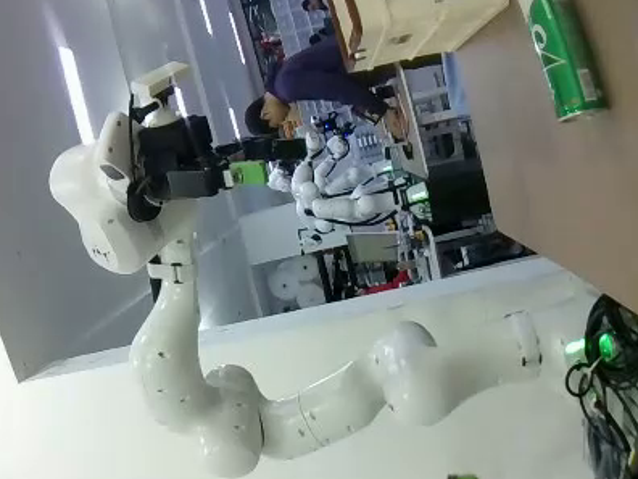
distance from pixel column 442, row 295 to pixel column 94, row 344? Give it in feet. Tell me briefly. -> Just about 5.4 feet.
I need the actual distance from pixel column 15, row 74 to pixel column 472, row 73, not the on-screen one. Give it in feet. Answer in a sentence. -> I get 7.5 feet.
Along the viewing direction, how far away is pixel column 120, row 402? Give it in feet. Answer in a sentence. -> It's roughly 6.5 feet from the lens.
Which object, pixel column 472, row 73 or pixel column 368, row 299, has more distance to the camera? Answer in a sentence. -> That would be pixel column 368, row 299.
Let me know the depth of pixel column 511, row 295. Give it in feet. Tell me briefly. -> 6.5 feet from the camera.
